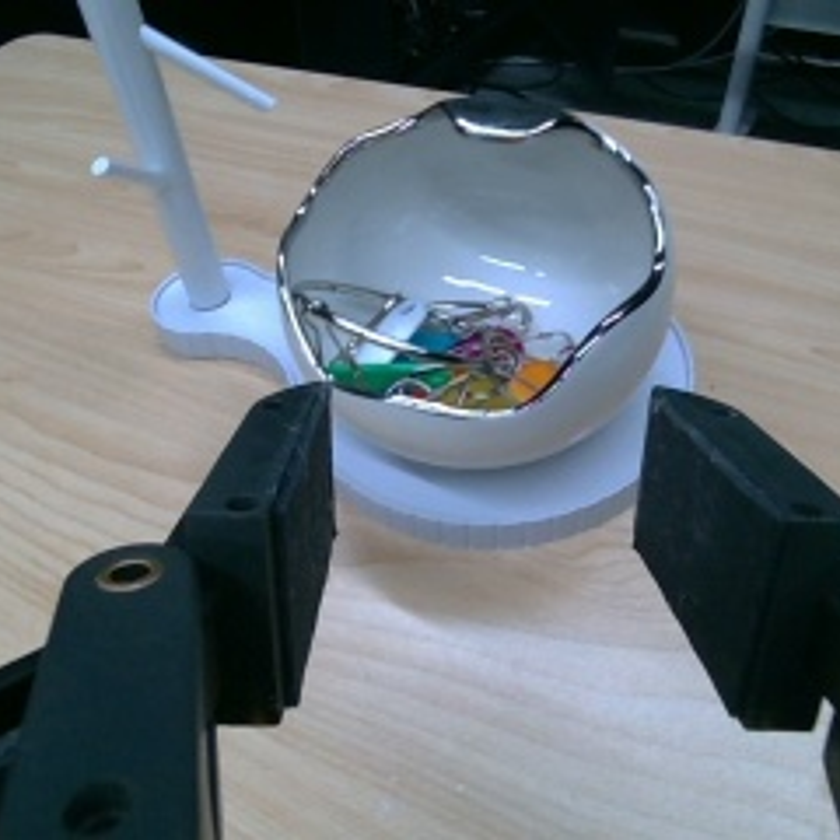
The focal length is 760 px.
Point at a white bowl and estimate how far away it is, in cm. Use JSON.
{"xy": [484, 208], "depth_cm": 30.5}
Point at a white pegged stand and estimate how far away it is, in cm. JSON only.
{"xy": [516, 505], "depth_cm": 27.3}
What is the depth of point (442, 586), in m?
0.271
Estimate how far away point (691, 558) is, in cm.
9.2
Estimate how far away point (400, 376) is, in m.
0.249
